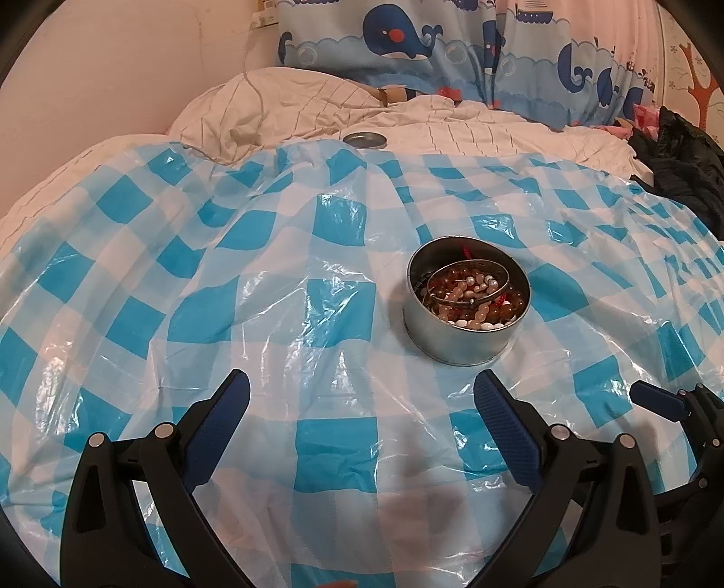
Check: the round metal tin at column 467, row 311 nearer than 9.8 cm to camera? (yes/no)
no
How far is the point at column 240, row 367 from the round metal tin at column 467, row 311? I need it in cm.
About 17.0 cm apart.
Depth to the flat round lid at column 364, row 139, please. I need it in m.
The flat round lid at column 364, row 139 sits about 0.569 m away.
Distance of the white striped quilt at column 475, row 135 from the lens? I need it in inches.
22.7 in.
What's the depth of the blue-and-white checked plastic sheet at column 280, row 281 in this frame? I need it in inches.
The depth is 8.3 in.
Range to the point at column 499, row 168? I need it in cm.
That's 43.8 cm.
